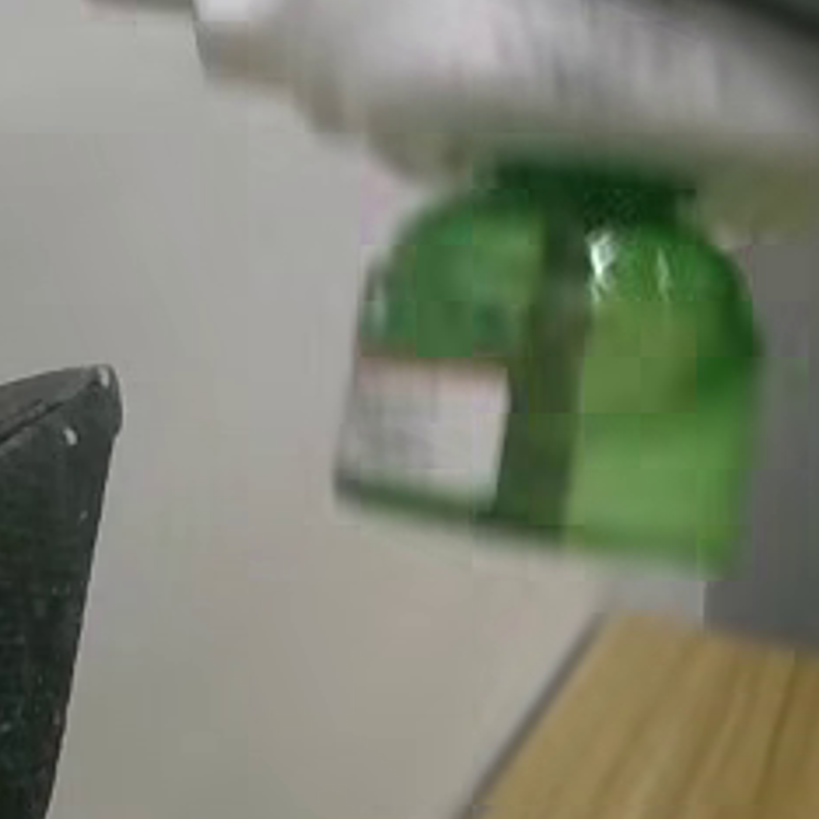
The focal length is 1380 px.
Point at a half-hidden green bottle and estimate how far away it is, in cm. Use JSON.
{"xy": [554, 386], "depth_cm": 11.9}
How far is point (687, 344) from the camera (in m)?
0.12
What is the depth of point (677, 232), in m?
0.12
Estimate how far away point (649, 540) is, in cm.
12.3
